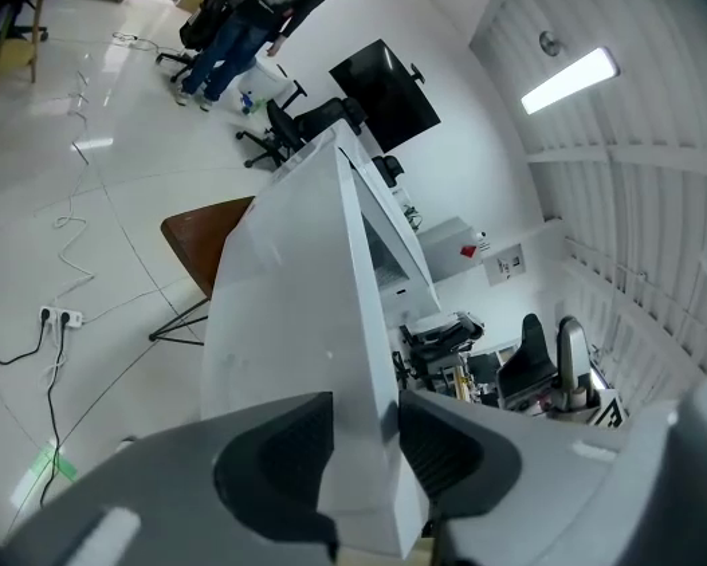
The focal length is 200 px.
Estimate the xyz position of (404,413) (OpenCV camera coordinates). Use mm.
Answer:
(25, 64, 86)

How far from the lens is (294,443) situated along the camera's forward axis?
6.1cm

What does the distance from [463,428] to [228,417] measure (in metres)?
0.080

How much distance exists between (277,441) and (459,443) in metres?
0.060

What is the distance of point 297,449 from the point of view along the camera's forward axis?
0.203 ft

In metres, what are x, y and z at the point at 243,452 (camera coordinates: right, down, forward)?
(-0.032, 0.047, 0.043)

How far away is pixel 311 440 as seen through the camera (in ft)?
0.236

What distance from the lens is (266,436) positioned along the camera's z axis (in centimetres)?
5.0

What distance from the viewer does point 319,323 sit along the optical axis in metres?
0.117

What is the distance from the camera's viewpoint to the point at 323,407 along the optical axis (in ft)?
0.277

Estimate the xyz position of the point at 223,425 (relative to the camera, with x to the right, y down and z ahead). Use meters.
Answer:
(-0.043, 0.045, 0.050)

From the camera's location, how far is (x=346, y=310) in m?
0.114

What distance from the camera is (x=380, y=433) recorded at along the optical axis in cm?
8.3

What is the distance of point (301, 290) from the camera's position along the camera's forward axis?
0.132 meters
